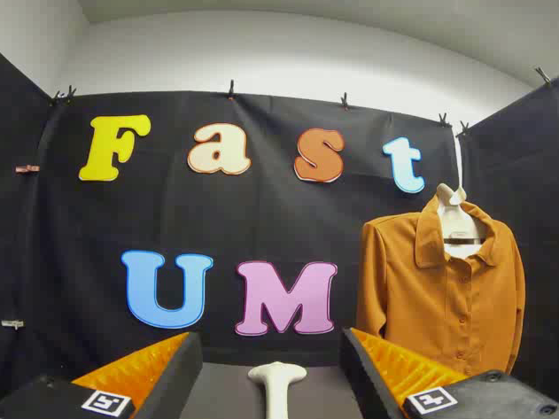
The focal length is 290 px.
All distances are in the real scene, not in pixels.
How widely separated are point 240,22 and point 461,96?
1549mm

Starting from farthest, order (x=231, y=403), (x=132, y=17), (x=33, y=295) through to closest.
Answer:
(x=132, y=17), (x=33, y=295), (x=231, y=403)

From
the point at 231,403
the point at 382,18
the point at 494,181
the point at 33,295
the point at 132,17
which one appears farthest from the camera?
the point at 382,18

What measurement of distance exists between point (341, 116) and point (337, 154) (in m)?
0.240

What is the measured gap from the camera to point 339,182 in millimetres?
1126

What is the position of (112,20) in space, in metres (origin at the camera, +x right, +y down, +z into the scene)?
(-1.145, -1.509, 1.333)

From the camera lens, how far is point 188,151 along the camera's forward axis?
104.2 centimetres

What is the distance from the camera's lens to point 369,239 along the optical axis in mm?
533

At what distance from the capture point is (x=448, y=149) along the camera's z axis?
136.1cm

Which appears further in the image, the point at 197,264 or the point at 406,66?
the point at 406,66

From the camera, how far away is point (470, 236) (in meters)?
0.544

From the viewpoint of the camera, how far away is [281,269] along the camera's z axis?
99.6 cm

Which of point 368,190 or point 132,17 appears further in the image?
point 132,17

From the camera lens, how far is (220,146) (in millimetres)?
1075

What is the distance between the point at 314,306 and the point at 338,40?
5.576ft

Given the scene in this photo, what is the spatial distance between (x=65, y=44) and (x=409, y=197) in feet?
7.399

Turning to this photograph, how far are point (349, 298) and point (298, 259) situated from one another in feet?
0.840

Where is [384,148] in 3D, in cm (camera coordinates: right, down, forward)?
(47.1, -31.2, 121.0)

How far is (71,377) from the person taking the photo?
2.355ft

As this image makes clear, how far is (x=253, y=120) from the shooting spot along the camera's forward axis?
114.1cm

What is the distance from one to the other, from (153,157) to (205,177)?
0.222m

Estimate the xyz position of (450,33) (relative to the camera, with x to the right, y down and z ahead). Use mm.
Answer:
(1346, -1575, 1548)

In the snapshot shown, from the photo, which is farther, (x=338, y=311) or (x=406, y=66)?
(x=406, y=66)
